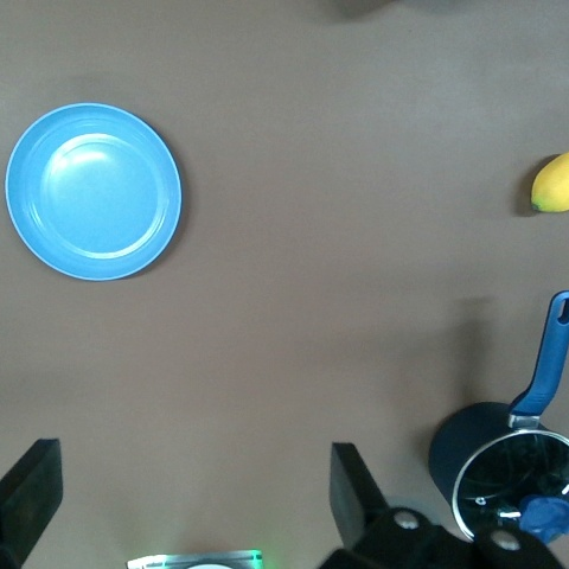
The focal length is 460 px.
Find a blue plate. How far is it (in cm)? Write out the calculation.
Position in the image: (94, 198)
Edges: (93, 103), (93, 280)
Size in pixels = 280 - 103 = 177 px
Actual size ≈ 20.2 cm
Distance from the camera = focal length · actual size / size in pixels = 460 · 20.2 / 177 = 52.5 cm
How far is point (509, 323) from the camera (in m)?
0.592
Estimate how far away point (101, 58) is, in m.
0.512
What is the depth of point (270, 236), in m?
0.560
